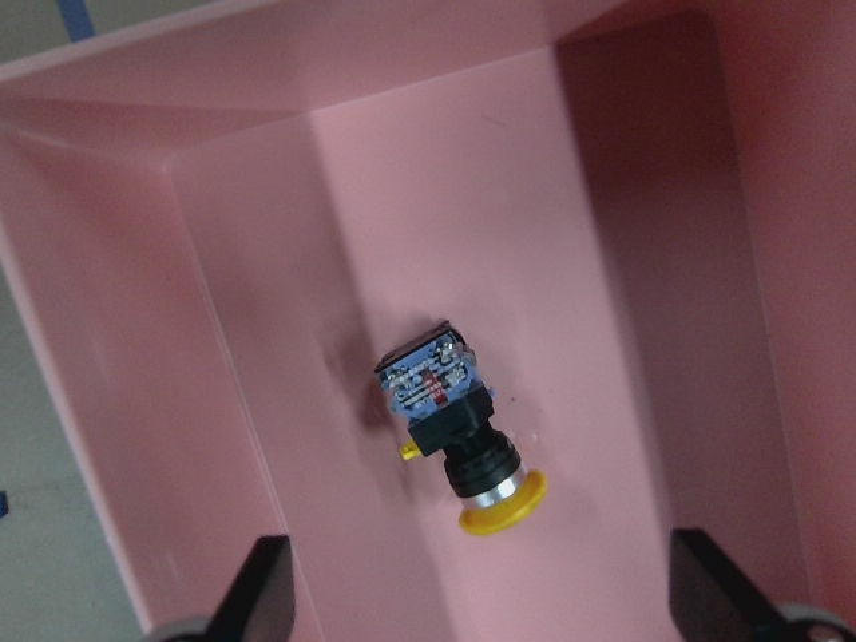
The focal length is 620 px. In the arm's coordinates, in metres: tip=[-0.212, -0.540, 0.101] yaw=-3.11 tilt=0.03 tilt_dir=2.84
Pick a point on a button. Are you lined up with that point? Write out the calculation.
Button: pixel (456, 427)
Spot straight below the gripper: (458, 455)
Offset right in the image ≈ -0.001 m
Offset up in the image ≈ 0.012 m
Image right, in the arm's axes = (cos(yaw), sin(yaw)) = (cos(-3.11), sin(-3.11)) = (-1.000, -0.032)
Image up, in the arm's axes = (-sin(yaw), cos(yaw)) = (0.032, -1.000)
Move = offset right · image right + offset up · image up = -0.001 · (-1.000, -0.032) + 0.012 · (0.032, -1.000) = (0.001, -0.012) m
New position = tip + move = (-0.212, -0.540) + (0.001, -0.012) = (-0.211, -0.552) m
Distance to move = √(0.001² + (-0.012)²) = 0.012 m
Lined up (within 0.02 m)? 0.012 < 0.02, so yes
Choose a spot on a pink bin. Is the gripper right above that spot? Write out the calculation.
Pink bin: pixel (199, 336)
Spot straight below the gripper: (458, 455)
Offset right in the image ≈ -0.098 m
Offset up in the image ≈ 0.046 m
Image right, in the arm's axes = (cos(yaw), sin(yaw)) = (cos(-3.11), sin(-3.11)) = (-1.000, -0.032)
Image up, in the arm's axes = (-sin(yaw), cos(yaw)) = (0.032, -1.000)
Move = offset right · image right + offset up · image up = -0.098 · (-1.000, -0.032) + 0.046 · (0.032, -1.000) = (0.099, -0.043) m
New position = tip + move = (-0.212, -0.540) + (0.099, -0.043) = (-0.113, -0.583) m
Distance to move = √(0.099² + (-0.043)²) = 0.108 m
Lined up (within 0.02 m)? 0.108 ≥ 0.02, so no
